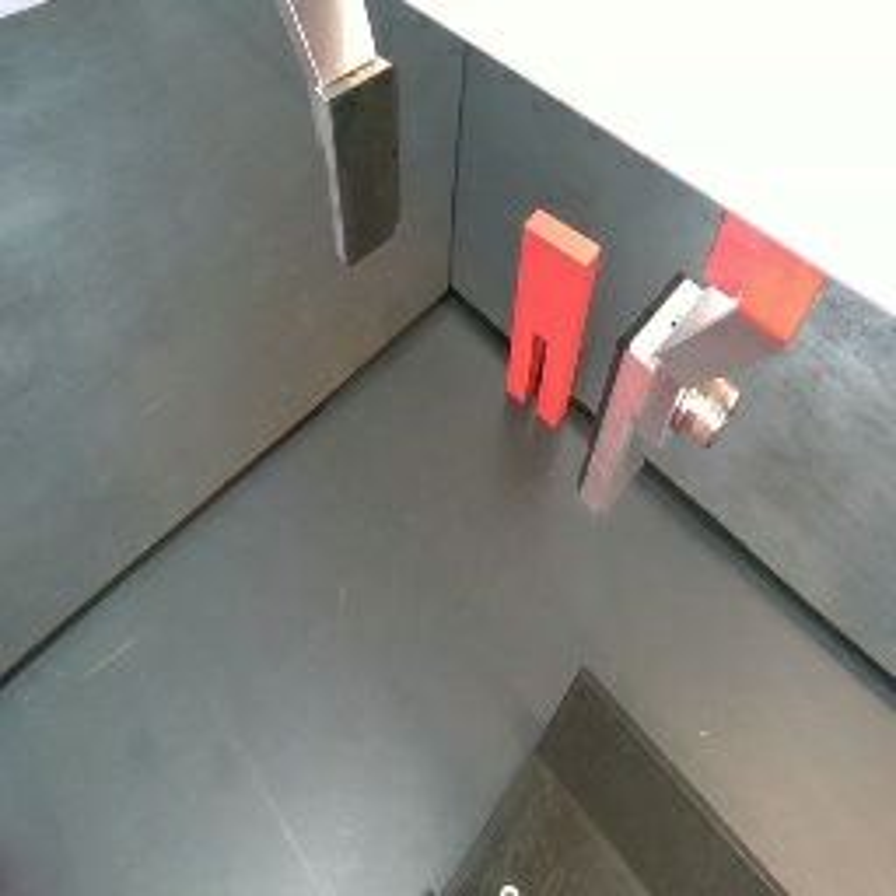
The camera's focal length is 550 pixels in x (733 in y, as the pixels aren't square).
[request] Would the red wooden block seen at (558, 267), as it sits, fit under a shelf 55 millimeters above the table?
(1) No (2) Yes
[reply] (1) No
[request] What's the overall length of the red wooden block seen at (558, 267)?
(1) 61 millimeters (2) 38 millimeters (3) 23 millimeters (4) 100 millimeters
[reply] (4) 100 millimeters
